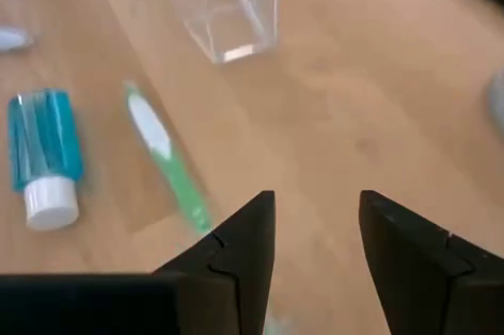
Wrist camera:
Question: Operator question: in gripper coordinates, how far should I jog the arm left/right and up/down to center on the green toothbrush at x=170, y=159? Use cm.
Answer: 8.0 centimeters to the left and 2.6 centimeters down.

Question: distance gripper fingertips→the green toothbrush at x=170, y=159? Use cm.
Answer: 12.8 centimeters.

